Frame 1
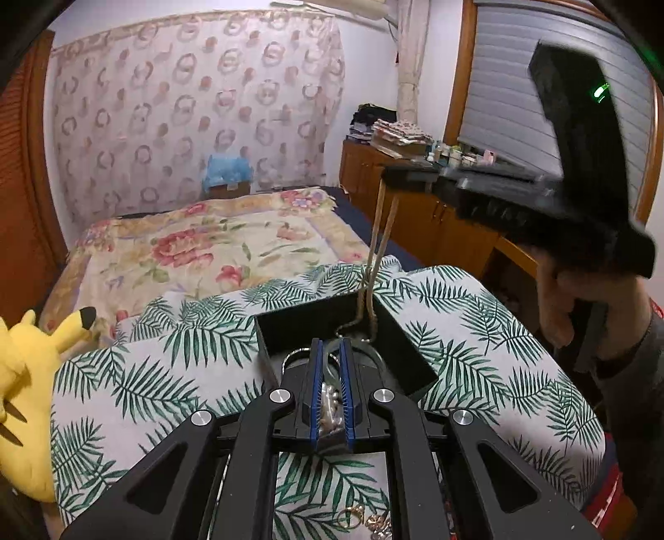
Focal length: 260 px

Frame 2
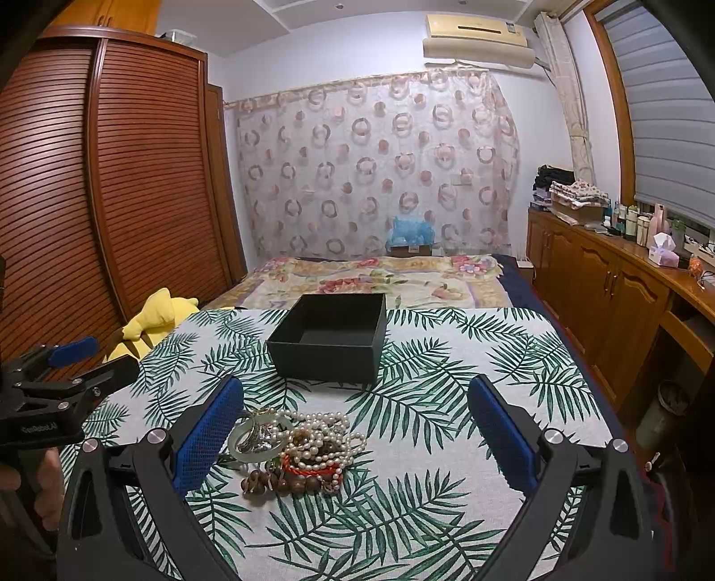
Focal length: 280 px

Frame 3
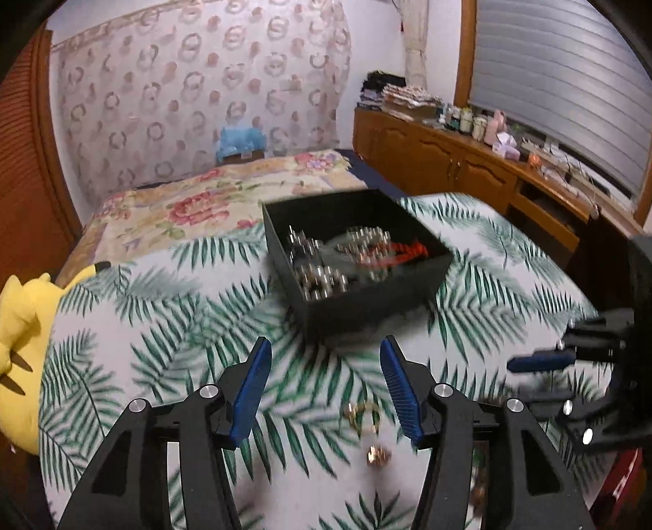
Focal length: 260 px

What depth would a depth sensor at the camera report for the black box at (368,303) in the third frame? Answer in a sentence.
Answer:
The black box at (368,303) in the third frame is at a depth of 0.175 m.
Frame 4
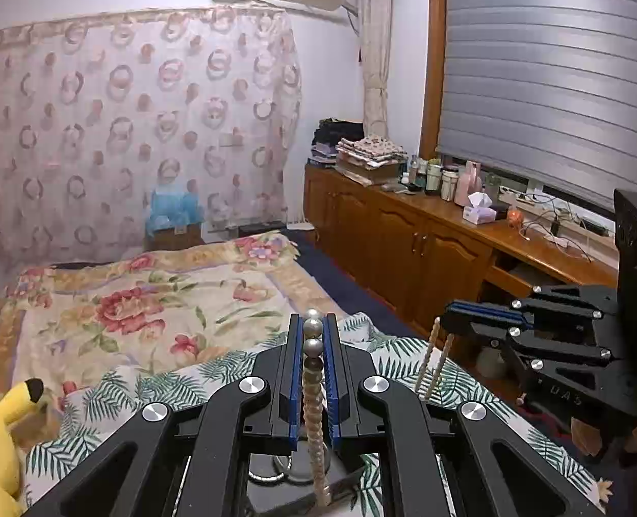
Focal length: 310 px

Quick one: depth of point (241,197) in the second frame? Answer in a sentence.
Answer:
The camera sees point (241,197) in the second frame at a depth of 2.221 m.
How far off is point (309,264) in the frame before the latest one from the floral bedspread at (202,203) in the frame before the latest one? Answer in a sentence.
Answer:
Point (309,264) in the frame before the latest one lies at a distance from the floral bedspread at (202,203) in the frame before the latest one of about 0.913 m.
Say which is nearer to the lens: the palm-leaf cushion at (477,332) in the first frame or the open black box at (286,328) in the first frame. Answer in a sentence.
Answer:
Of the two, the palm-leaf cushion at (477,332) in the first frame and the open black box at (286,328) in the first frame, the one nearest the camera is the open black box.
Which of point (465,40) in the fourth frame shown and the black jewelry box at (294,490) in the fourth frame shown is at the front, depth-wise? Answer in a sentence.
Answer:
Of the black jewelry box at (294,490) in the fourth frame shown and point (465,40) in the fourth frame shown, the one nearer the lens is the black jewelry box at (294,490) in the fourth frame shown.
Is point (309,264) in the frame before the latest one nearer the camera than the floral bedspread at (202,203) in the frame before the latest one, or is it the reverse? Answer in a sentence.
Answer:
The nearer to the camera, of point (309,264) in the frame before the latest one and the floral bedspread at (202,203) in the frame before the latest one, is point (309,264) in the frame before the latest one.
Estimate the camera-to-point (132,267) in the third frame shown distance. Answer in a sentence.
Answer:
The distance from the camera to point (132,267) in the third frame shown is 0.240 m.
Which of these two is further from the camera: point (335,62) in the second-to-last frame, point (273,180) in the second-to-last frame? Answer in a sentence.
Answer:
Between point (335,62) in the second-to-last frame and point (273,180) in the second-to-last frame, the object deeper in the scene is point (335,62) in the second-to-last frame.
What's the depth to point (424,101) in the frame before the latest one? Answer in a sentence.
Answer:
The distance from the camera to point (424,101) in the frame before the latest one is 1.353 m.
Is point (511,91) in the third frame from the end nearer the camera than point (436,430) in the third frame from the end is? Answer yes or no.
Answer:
No
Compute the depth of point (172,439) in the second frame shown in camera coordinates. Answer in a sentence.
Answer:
Measured from the camera, point (172,439) in the second frame shown is 0.063 m away.
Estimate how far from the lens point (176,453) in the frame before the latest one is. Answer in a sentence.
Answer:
The camera sees point (176,453) in the frame before the latest one at a depth of 0.112 m.
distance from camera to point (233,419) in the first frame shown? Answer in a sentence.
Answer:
From where the picture was taken, point (233,419) in the first frame shown is about 0.072 m away.
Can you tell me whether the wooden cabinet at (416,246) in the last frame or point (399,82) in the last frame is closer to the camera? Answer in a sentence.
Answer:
When the wooden cabinet at (416,246) in the last frame and point (399,82) in the last frame are compared by distance to the camera, the closer is the wooden cabinet at (416,246) in the last frame.
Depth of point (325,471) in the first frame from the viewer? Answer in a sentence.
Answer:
In camera coordinates, point (325,471) in the first frame has a depth of 0.177 m.
